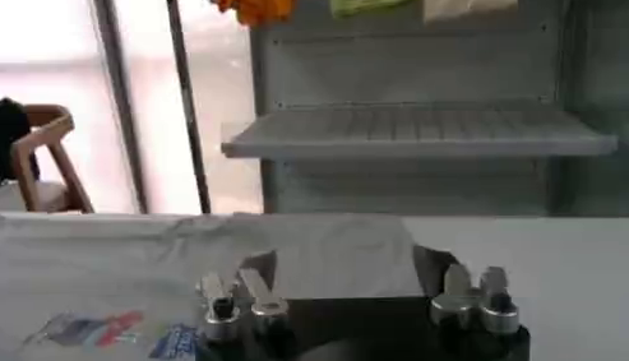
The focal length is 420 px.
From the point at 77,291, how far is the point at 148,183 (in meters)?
1.621

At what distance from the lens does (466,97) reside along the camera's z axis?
4.108 feet

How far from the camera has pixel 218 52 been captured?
1593 millimetres

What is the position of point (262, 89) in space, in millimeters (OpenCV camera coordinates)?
(-168, -295, 1359)

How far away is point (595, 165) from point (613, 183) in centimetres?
7.8

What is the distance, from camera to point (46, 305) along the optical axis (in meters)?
0.351

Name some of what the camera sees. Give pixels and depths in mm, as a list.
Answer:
- shirt [116, 274]: 387 mm

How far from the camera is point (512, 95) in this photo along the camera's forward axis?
1.225 metres

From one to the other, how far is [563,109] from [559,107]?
0.72 inches

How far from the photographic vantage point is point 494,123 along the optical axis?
103.8 centimetres

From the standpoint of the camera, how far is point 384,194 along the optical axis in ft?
4.510

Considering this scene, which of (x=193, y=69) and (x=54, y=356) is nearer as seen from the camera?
(x=54, y=356)

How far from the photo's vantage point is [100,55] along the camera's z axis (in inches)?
68.27

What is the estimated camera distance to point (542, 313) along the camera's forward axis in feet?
0.964

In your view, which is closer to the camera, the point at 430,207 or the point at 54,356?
the point at 54,356

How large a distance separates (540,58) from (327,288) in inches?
45.27

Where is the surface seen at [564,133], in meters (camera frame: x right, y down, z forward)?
(0.583, -0.110, 0.932)

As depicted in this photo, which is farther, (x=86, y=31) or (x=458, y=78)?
(x=86, y=31)
